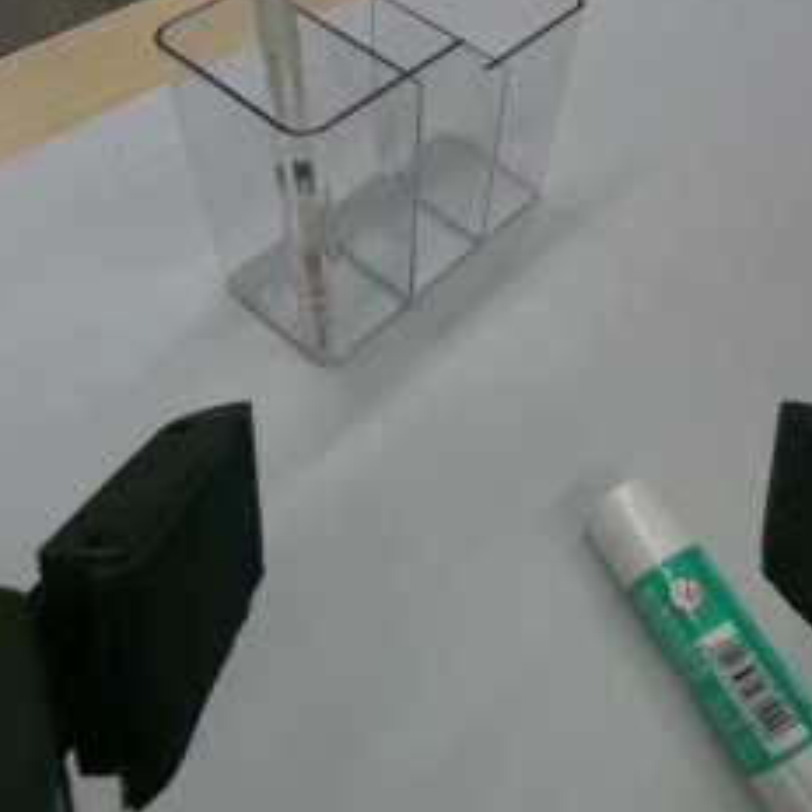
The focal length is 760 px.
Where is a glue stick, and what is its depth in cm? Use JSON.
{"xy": [803, 771], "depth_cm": 18.5}
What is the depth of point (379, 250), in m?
0.243
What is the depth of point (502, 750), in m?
0.204
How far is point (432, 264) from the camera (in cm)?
28.0
